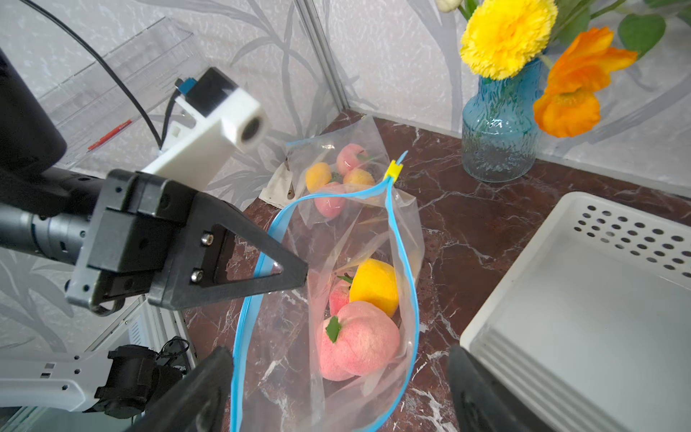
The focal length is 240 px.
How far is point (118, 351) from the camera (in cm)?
38.2
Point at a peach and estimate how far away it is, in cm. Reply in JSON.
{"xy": [349, 159], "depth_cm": 55.2}
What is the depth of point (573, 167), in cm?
42.7
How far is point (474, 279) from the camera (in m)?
0.386
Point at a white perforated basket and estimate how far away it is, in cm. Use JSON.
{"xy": [579, 330], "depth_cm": 30.7}
